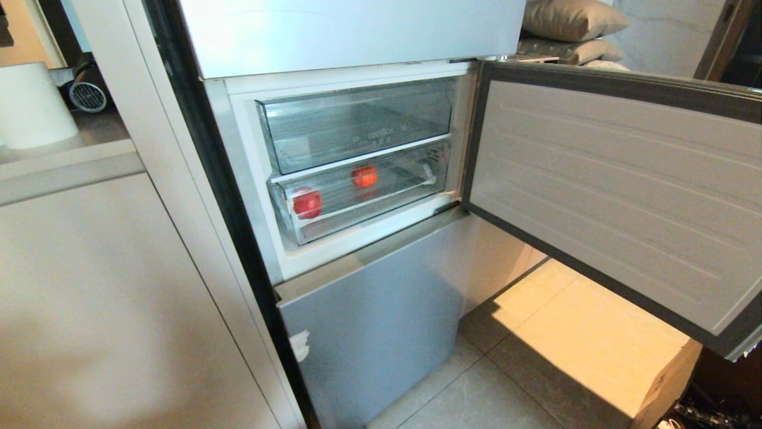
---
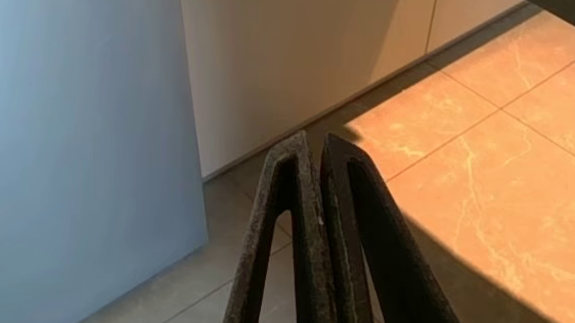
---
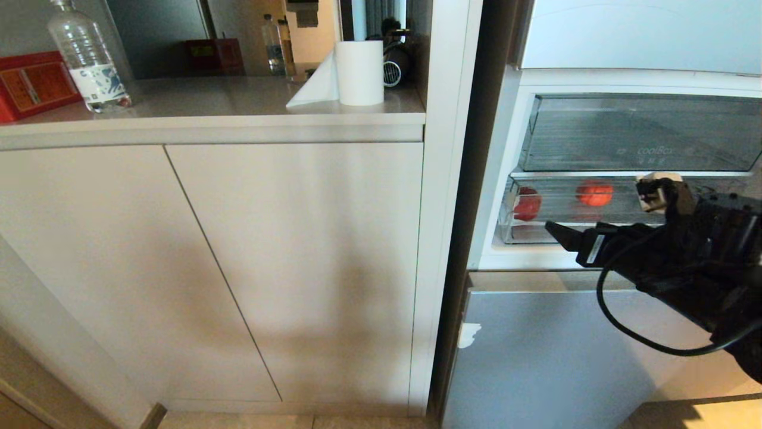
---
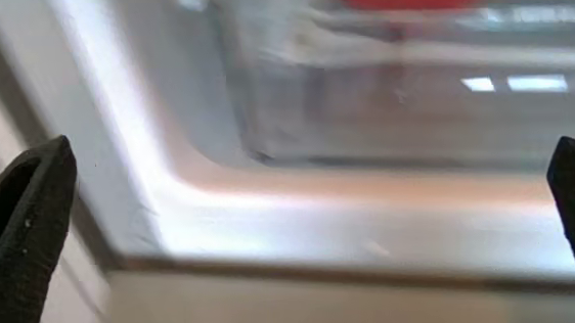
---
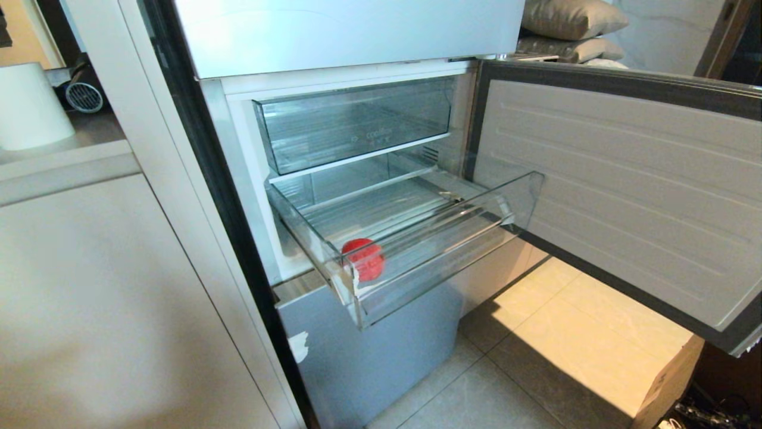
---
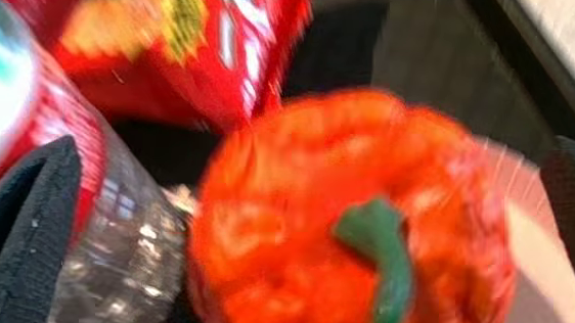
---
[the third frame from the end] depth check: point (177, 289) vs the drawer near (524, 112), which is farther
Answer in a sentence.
As for point (177, 289) and the drawer near (524, 112), the farther away is point (177, 289).
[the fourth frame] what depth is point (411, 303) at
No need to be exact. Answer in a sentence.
Looking through the camera, point (411, 303) is about 30 centimeters away.
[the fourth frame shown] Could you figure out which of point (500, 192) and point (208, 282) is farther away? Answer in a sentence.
Between point (500, 192) and point (208, 282), the more distant from the lens is point (208, 282).
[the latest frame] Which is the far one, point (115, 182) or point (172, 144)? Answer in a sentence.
Comparing how far point (115, 182) and point (172, 144) are from the camera, the farther is point (172, 144).
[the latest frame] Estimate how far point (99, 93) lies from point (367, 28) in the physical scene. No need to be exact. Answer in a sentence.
Going straight from point (367, 28) to point (99, 93) covers 10 centimeters.
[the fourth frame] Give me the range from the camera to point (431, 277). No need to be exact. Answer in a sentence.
Looking through the camera, point (431, 277) is about 31 centimeters away.
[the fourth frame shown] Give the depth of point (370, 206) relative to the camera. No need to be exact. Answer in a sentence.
From where the picture was taken, point (370, 206) is about 28 centimeters away.
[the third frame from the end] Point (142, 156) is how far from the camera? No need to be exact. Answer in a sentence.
The camera's distance to point (142, 156) comes out to 27 centimeters.
